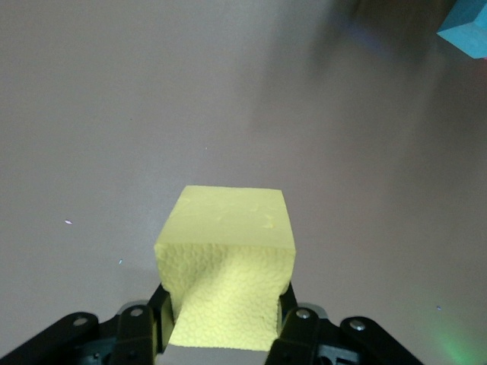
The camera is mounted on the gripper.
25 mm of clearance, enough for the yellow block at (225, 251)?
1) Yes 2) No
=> 2
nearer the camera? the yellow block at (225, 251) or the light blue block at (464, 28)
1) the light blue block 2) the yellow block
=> 2
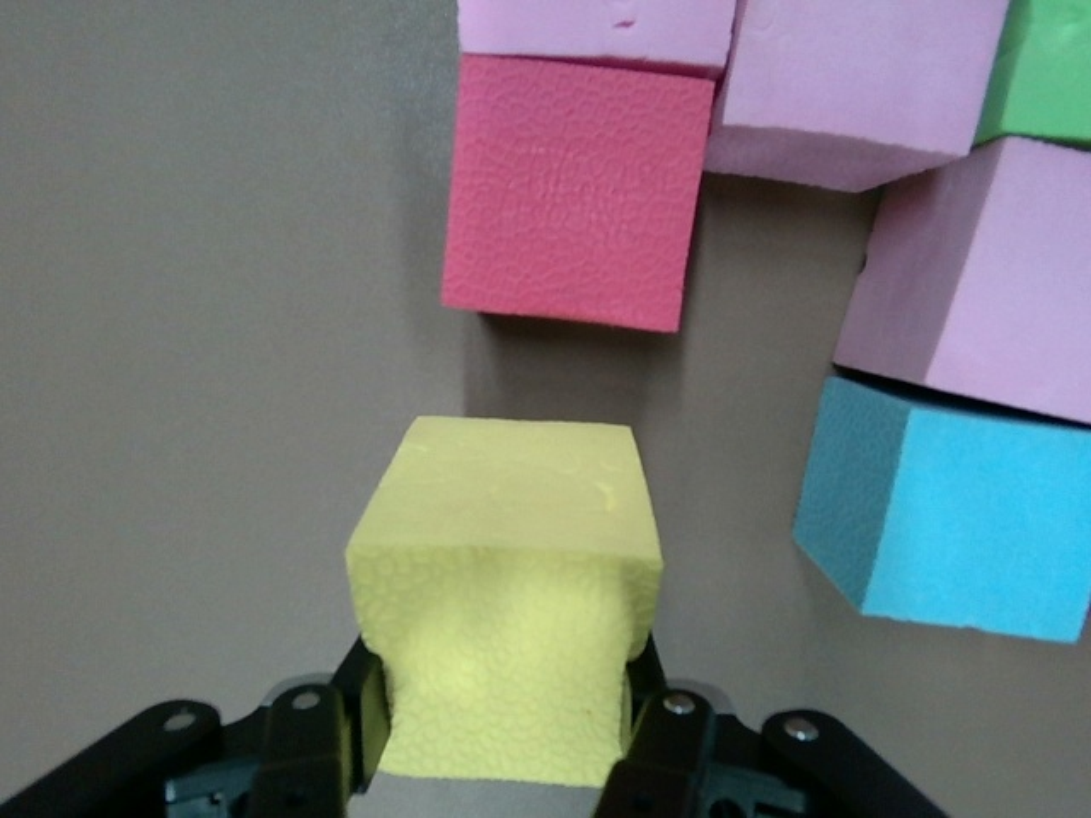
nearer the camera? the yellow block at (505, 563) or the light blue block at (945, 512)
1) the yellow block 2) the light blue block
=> 1
